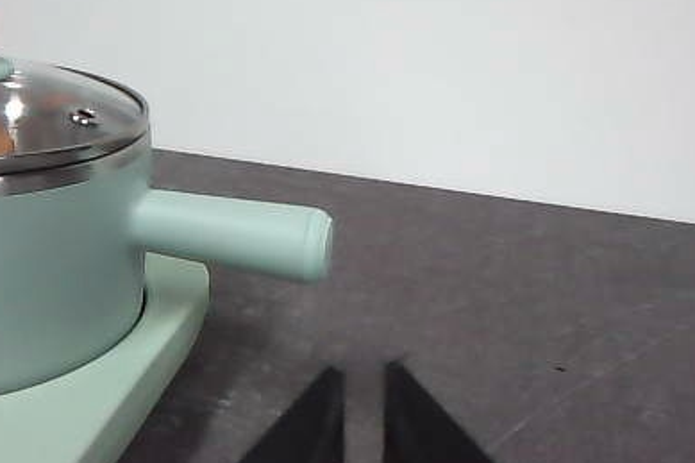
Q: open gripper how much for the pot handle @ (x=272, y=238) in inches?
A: 1.1
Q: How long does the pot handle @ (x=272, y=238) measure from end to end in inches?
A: 3.2
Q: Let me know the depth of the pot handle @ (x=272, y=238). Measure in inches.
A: 12.6
